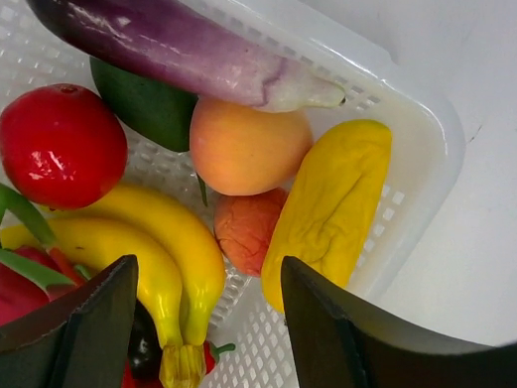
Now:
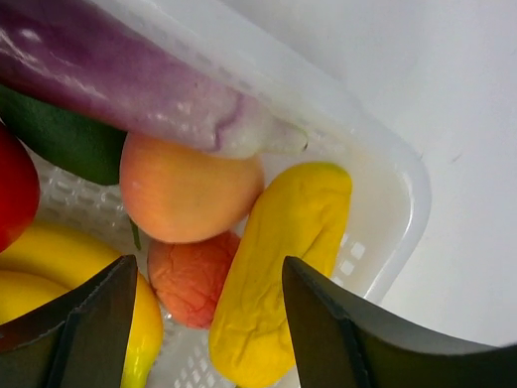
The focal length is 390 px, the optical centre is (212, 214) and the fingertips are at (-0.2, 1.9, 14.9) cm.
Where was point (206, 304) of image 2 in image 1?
[261, 248]
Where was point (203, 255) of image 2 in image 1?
[259, 207]
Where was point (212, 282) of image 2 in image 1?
[266, 229]
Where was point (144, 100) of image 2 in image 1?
[206, 64]
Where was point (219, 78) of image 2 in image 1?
[268, 47]
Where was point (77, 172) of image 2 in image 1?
[156, 138]
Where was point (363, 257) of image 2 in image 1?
[402, 203]
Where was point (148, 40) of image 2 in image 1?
[209, 19]
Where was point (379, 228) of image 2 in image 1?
[416, 175]
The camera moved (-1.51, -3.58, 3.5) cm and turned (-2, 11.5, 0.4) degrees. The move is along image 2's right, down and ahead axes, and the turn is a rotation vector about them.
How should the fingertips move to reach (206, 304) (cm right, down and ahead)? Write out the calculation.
In image 1: (261, 248)
Lens distortion: small
Without the rotation = (261, 248) rotated by (2, -11.5, -0.4) degrees = (183, 234)
Disparity in y = 234 − 304 = -70 px
Pixels from centre = 234 − 214 = 20 px
Depth = (focal length × move down − pixels from centre × move ahead) / disparity = (390 × (-3.58) − 20 × 3.5) / (-70) = (-1396.2 − 70) / (-70) = -1466.2 / (-70) = 20.9 cm
Right of the camera = (x − centre x) × depth / focal length = (206 − 212) × 20.9 / 390 = -0.3 cm
Down from the camera = (y − centre y) × depth / focal length = (304 − 214) × 20.9 / 390 = 4.8 cm
From the fingertips = (right, down, depth) − fingertips = (-0.3, 4.8, 20.9) − (-0.2, 1.9, 14.9) = (-0.1, 2.9, 6.0) cm
Is that point where the fingertips would close? no
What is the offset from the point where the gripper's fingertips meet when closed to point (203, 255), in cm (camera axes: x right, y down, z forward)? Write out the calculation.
In image 1: (259, 207)
Lens distortion: small
Without the rotation = (259, 207) rotated by (2, -11.5, -0.4) degrees = (180, 193)
Disparity in y = 193 − 255 = -62 px
Pixels from centre = 193 − 214 = -21 px
Depth = (focal length × move down − pixels from centre × move ahead) / disparity = (390 × (-3.58) − (-21) × 3.5) / (-62) = (-1396.2 − (-73.5)) / (-62) = -1322.7 / (-62) = 21.3 cm
Right of the camera = (x − centre x) × depth / focal length = (203 − 212) × 21.3 / 390 = -0.5 cm
Down from the camera = (y − centre y) × depth / focal length = (255 − 214) × 21.3 / 390 = 2.2 cm
From the fingertips = (right, down, depth) − fingertips = (-0.5, 2.2, 21.3) − (-0.2, 1.9, 14.9) = (-0.3, 0.3, 6.4) cm
Is that point where the fingertips would close? no
